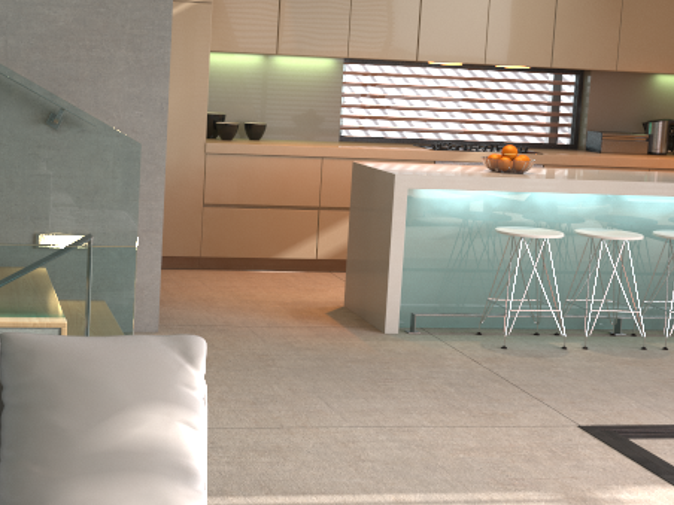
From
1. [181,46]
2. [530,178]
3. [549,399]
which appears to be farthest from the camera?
[181,46]

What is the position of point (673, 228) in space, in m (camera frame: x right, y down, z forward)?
(1.98, -0.15, 8.06)

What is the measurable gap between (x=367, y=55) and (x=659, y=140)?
2500 mm

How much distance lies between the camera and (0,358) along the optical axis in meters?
2.88

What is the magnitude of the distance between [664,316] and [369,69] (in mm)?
3252

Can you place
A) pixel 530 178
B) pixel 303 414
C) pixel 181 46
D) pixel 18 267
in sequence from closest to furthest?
pixel 18 267
pixel 303 414
pixel 530 178
pixel 181 46

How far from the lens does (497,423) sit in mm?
5739

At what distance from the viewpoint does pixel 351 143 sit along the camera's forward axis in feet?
32.3

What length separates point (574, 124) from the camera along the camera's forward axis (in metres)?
10.6

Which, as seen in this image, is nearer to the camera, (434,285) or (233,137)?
(434,285)

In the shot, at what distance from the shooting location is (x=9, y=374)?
285 centimetres

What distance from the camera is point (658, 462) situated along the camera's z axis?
5331mm

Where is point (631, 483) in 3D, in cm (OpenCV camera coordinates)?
(108, 85, 505)

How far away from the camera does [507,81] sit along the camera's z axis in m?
10.5

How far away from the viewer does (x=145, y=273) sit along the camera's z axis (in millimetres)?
7029

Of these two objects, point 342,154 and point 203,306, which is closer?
point 203,306

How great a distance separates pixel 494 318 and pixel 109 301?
15.0 ft

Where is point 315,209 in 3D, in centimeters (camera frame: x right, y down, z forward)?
(-16, -31, 940)

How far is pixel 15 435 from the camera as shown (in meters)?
2.82

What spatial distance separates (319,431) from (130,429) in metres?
2.63

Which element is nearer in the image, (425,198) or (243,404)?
(243,404)

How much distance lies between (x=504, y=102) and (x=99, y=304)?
7357mm

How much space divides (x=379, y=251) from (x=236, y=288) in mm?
1381
